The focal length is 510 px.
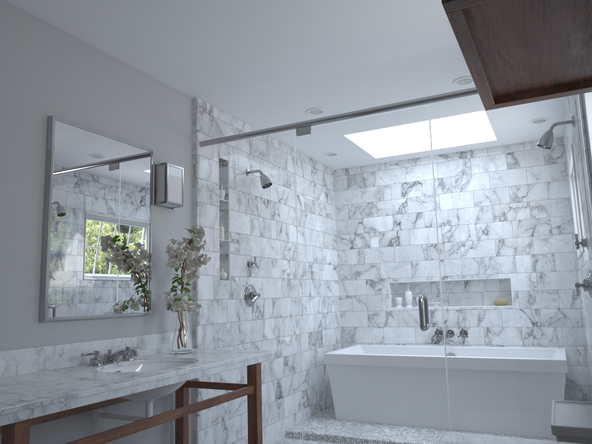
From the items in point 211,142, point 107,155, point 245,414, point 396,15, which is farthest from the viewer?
point 245,414

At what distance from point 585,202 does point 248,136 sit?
3848mm

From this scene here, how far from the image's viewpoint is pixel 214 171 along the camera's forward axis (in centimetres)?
727

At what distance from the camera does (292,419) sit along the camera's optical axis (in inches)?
230

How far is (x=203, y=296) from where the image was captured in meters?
6.16

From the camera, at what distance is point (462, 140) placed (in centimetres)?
751

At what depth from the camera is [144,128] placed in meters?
3.07

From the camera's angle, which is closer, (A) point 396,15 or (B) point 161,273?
(A) point 396,15

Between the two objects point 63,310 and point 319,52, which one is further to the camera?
point 319,52

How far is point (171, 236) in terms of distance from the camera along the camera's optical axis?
10.5ft

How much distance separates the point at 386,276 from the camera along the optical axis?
6.93 meters

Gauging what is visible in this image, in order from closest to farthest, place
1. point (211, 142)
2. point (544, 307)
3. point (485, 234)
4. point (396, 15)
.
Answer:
point (396, 15), point (211, 142), point (544, 307), point (485, 234)

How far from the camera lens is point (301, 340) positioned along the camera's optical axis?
628 cm

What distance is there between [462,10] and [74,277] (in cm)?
217

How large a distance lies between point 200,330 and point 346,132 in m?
4.79

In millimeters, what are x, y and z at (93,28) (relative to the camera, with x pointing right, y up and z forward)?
(-1023, 979, 2587)

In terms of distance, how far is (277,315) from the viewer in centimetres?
622

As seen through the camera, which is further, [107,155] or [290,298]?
[290,298]

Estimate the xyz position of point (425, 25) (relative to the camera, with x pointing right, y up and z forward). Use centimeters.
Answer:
(67, 102, 265)

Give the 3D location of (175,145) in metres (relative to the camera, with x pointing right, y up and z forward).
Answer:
(-0.78, 0.50, 3.32)

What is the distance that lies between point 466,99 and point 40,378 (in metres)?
6.23

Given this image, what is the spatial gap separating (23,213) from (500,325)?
5499 millimetres

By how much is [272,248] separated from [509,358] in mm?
3072
